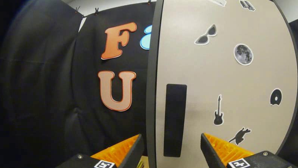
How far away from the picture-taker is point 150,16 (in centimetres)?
80.5

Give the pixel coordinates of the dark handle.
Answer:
(175,120)

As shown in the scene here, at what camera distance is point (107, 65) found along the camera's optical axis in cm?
87.0

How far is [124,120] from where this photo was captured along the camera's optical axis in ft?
2.723

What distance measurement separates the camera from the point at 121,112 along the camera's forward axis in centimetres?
83.5

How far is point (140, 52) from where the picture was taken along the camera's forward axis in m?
0.801

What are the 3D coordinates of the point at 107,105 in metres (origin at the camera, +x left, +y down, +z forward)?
(0.314, 0.178, 0.864)

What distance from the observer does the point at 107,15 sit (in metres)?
0.916

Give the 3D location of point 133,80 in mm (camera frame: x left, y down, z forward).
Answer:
(106, -27, 807)

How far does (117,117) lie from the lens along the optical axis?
2.773 feet

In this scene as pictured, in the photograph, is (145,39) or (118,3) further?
(118,3)

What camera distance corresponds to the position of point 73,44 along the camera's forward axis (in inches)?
36.33

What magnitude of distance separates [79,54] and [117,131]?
792 mm

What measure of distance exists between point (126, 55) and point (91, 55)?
335 millimetres

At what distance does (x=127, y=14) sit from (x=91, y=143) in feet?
4.246

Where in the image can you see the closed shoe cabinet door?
[229,95]

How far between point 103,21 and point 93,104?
807 mm
